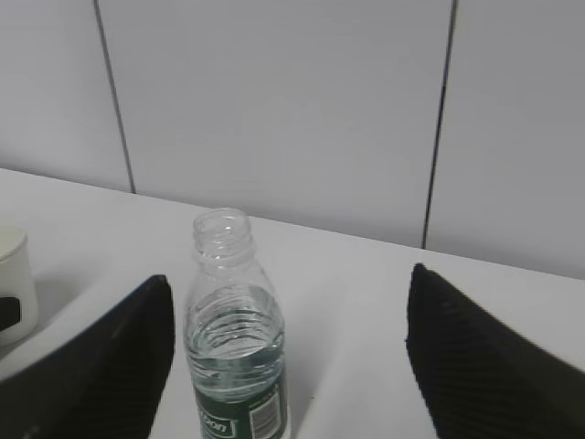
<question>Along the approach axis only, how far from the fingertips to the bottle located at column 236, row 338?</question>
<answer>4.0 inches ahead.</answer>
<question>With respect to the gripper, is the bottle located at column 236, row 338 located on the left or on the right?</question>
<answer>I'd say left.</answer>
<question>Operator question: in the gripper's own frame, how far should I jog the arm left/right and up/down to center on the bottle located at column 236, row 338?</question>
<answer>The gripper should go 1.1 inches left and 4.1 inches down.</answer>
